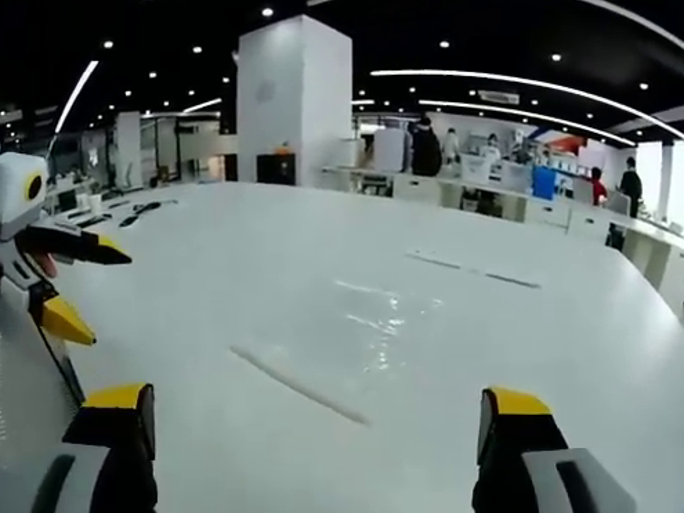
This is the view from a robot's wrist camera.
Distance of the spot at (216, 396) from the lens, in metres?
approx. 0.234 m
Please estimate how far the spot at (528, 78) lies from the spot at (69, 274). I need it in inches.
approx. 222.5 in
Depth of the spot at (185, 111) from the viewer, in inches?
approx. 197.6 in
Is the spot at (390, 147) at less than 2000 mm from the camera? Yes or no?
no
